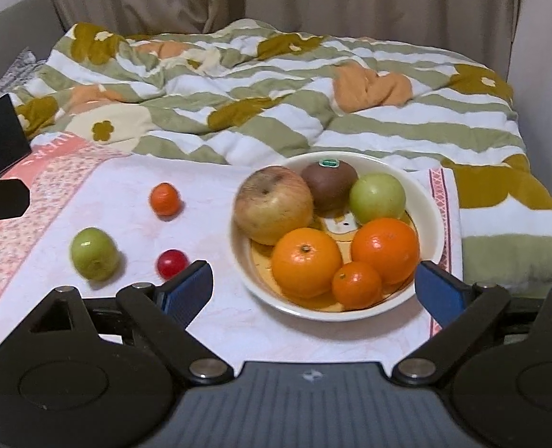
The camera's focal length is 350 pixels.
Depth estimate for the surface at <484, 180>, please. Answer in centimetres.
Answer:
~48.9 centimetres
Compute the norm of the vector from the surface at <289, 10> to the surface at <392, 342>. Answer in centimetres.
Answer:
~141.8 centimetres
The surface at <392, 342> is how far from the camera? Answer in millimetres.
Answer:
~266 millimetres
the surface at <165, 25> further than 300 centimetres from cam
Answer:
no
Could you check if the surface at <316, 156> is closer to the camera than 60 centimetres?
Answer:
yes
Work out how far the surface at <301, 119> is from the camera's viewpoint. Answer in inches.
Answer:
~30.2 inches
